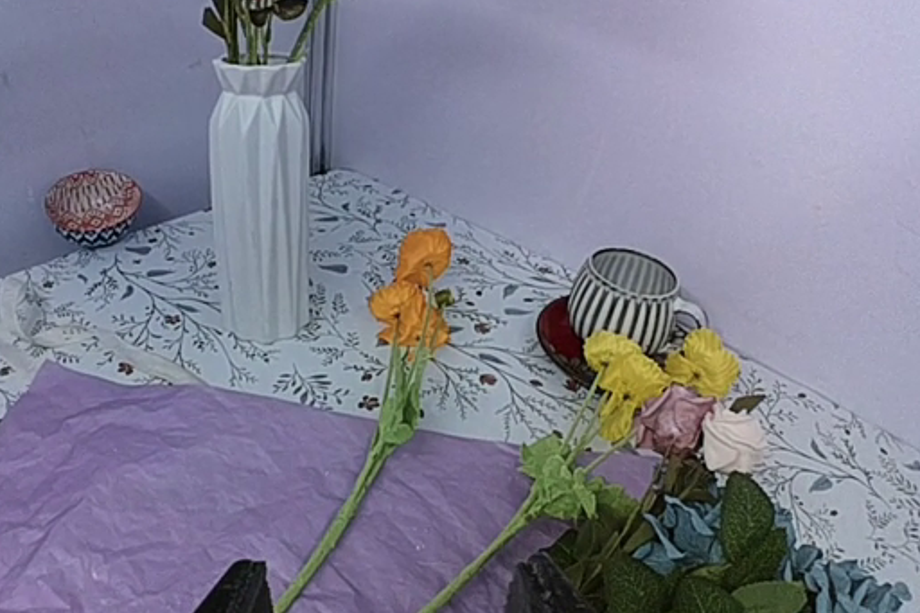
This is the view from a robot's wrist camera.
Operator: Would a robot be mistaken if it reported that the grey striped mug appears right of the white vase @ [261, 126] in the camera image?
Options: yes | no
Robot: no
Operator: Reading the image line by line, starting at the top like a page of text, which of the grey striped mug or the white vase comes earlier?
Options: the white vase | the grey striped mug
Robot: the white vase
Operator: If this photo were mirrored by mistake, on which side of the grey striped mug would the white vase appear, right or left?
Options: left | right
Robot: right
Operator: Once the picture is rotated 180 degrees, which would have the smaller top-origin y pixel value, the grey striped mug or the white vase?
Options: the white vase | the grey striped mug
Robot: the grey striped mug
